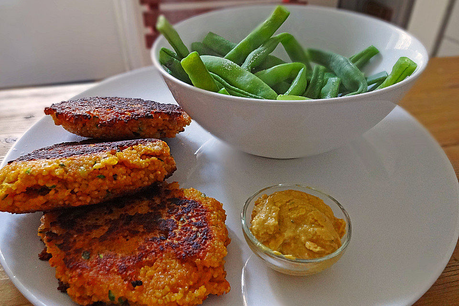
Q: what length is the steamed green bean pile
A rough figure will do.
A: about 0.15 metres
Q: For a two-finger grasp, how wide is the small clear glass bowl near (279,257)? A rough figure will do.
A: about 0.05 metres
Q: Q: distance between the browned couscous patty near (119,118) and the steamed green bean pile near (269,68)? A rough figure will do.
A: about 0.09 metres
